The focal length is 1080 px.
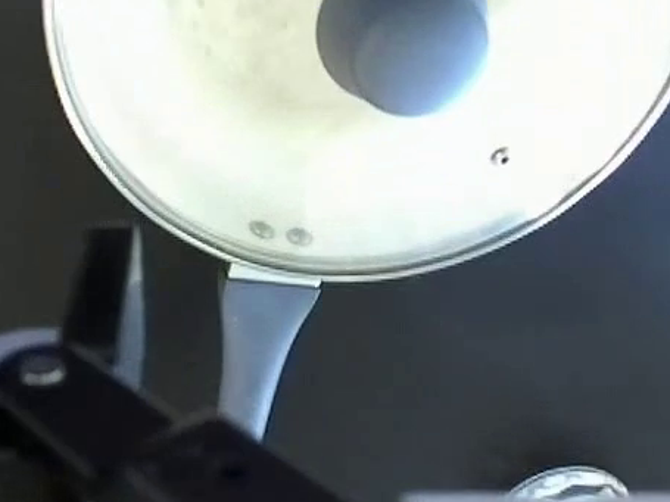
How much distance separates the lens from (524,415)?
686mm

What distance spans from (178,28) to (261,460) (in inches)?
14.87

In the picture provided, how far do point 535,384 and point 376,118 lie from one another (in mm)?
246

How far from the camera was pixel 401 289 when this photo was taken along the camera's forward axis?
24.10 inches

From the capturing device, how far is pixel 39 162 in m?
0.524

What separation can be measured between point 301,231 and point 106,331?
37.0cm

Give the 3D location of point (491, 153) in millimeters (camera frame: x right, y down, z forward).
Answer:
(72, -47, 516)

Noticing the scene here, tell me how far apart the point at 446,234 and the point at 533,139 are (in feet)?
0.197

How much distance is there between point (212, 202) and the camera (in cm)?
47.3

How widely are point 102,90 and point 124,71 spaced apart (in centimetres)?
1.3

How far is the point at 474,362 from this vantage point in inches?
25.75

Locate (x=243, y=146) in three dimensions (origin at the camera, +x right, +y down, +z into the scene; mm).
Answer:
(-41, -47, 475)

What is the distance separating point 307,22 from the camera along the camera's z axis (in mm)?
478

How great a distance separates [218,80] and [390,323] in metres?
0.214

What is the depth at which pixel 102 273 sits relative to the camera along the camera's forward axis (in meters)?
0.140

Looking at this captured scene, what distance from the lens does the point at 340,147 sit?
49.4 centimetres

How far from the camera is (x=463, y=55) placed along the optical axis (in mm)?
388

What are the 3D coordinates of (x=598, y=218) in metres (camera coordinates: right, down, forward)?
(0.143, -0.019, 0.609)
